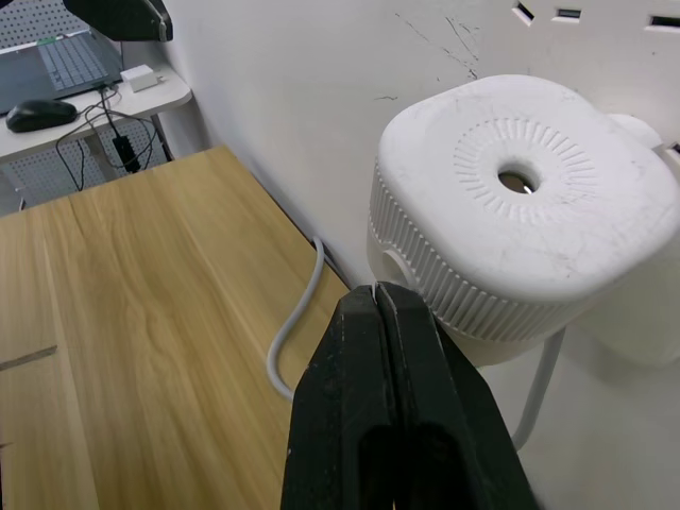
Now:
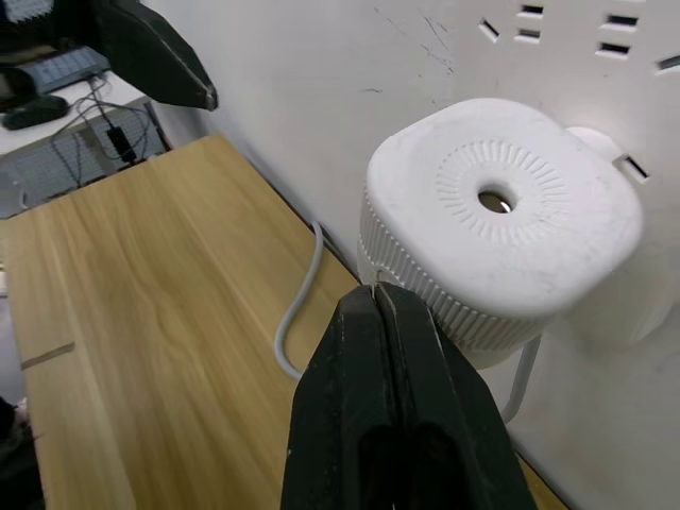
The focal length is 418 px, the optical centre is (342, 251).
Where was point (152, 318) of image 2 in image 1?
[140, 325]
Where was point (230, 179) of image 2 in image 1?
[232, 190]
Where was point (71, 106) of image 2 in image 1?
[80, 113]
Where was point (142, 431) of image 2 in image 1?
[119, 445]
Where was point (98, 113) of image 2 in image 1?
[105, 121]
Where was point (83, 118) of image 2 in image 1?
[90, 125]
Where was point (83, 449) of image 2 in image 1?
[51, 462]
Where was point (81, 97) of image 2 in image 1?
[90, 105]
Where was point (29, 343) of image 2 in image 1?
[7, 345]
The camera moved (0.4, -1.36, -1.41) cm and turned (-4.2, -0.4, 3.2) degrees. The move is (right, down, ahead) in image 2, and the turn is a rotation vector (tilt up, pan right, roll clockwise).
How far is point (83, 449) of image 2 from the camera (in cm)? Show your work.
In image 1: (51, 462)
Lens distortion: small
Corrected for the turn = (51, 462) rotated by (4.2, 0.4, -3.2) degrees = (76, 439)
Shift in y = 439 - 449 = -10 px
Pixels from centre = 439 - 251 = 188 px
Depth = (focal length * move down - pixels from centre * move ahead) / shift = (418 * (-1.36) - 188 * (-1.41)) / (-10) = (-568.48 - (-265.08)) / (-10) = -303.4 / (-10) = 30.3 cm
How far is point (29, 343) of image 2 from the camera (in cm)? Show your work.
In image 1: (7, 345)
Lens distortion: too large to triangulate
Depth by eye ~ 37.9 cm
